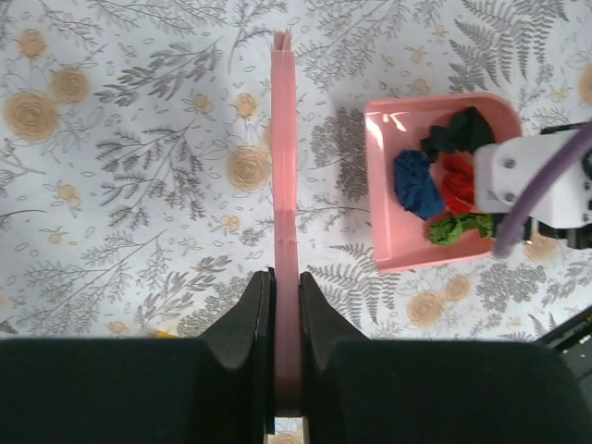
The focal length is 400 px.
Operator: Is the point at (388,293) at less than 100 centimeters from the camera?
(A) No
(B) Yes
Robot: B
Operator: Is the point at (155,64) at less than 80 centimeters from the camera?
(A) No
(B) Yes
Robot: B
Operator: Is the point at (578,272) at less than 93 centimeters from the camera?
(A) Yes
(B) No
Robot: A
